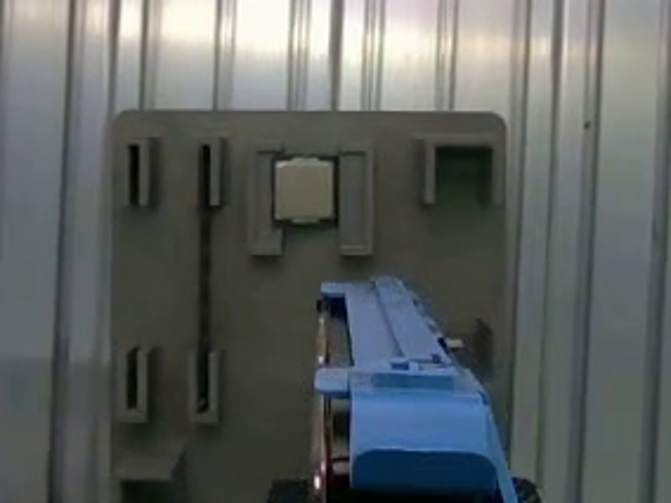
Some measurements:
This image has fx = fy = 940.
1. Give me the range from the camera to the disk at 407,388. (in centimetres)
14.0 centimetres.
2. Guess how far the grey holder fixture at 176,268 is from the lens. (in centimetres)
49.5 centimetres.
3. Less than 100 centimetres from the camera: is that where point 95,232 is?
Yes.
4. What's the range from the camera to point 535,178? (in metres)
0.504 metres.
